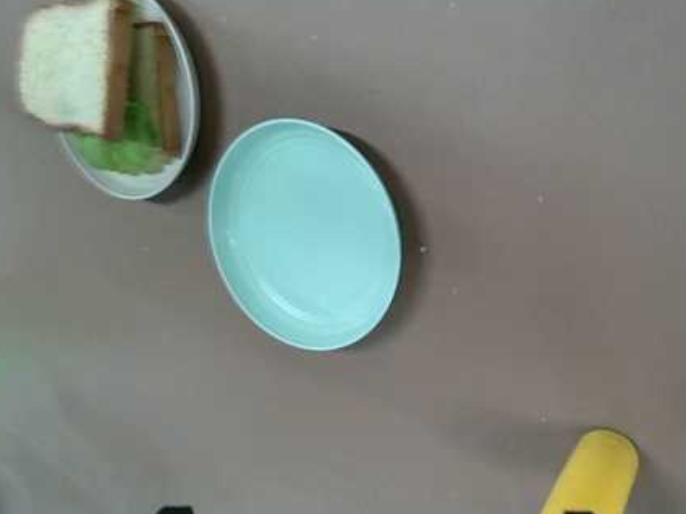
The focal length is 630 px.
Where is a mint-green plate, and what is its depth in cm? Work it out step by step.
Pixel: (303, 228)
Edge pixels: (304, 122), (304, 348)
Span in the image = 348 − 122 = 226 px
Actual span ≈ 19.7 cm
Depth = focal length × actual span / span in the image = 630 × 19.7 / 226 = 54.9 cm
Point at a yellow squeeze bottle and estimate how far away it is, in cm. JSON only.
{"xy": [594, 484], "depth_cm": 40.9}
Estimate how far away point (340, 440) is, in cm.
61.0
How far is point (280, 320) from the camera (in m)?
0.580
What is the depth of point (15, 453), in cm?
90.9
